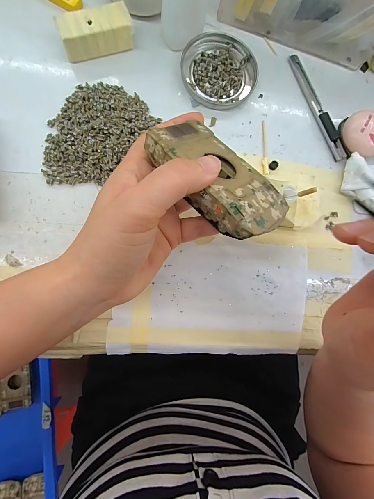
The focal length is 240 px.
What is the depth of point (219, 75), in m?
0.25
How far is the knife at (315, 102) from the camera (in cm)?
26.7
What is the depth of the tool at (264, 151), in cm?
25.7
